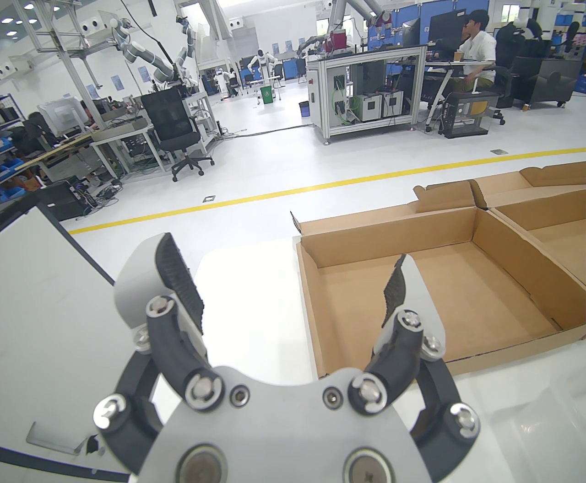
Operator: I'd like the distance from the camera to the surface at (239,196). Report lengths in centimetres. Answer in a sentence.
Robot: The surface at (239,196) is at a depth of 231.8 cm.
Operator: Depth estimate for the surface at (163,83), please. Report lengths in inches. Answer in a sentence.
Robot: The surface at (163,83) has a depth from the camera of 124.0 in.
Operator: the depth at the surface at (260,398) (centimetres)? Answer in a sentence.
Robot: Measured from the camera, the surface at (260,398) is 5.8 cm away.
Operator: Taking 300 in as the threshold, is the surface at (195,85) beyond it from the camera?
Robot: No.
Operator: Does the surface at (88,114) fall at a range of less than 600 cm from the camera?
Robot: Yes.
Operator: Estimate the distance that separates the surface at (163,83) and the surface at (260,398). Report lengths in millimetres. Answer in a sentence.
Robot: The distance from the surface at (163,83) to the surface at (260,398) is 4367 mm.
